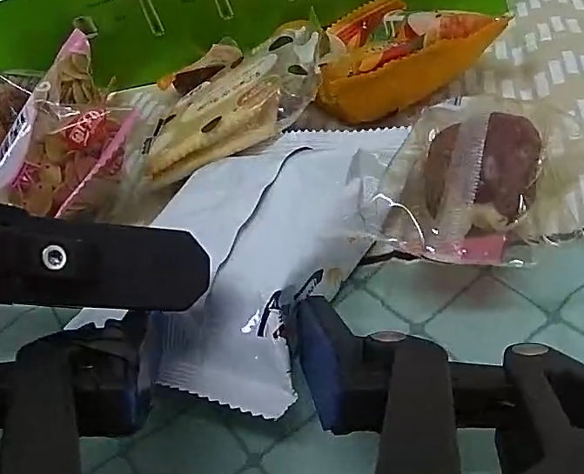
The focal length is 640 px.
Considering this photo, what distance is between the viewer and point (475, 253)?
0.159 metres

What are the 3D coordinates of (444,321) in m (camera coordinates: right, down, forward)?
(0.040, 0.023, 0.167)

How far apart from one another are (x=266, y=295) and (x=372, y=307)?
3.5cm

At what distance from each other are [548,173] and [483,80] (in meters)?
0.063

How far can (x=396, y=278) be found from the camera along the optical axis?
17.3cm

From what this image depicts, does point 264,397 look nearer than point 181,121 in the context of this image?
Yes

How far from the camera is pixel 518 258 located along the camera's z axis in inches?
6.79

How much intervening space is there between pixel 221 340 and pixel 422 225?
0.199ft

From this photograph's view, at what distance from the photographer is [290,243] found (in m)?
0.157

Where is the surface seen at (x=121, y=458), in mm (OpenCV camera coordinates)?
(-43, 60, 161)

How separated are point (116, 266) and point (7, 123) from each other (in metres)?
0.187

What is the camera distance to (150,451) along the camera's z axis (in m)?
0.160

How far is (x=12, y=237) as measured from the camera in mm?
98

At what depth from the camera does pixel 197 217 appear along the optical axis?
0.553 feet

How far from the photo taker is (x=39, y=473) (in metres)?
0.061

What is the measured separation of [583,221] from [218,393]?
0.112 metres

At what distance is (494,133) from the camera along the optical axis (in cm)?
16.8

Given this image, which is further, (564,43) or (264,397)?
(564,43)

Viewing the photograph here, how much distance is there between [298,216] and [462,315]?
1.99 inches

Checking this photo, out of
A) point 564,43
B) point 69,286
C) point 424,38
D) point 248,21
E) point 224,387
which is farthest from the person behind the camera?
point 248,21

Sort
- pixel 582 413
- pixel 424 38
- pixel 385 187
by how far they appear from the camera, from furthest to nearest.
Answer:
pixel 424 38, pixel 385 187, pixel 582 413

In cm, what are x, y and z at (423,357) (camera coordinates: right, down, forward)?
(2.0, 1.8, 9.6)

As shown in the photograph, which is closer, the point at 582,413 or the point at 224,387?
the point at 582,413
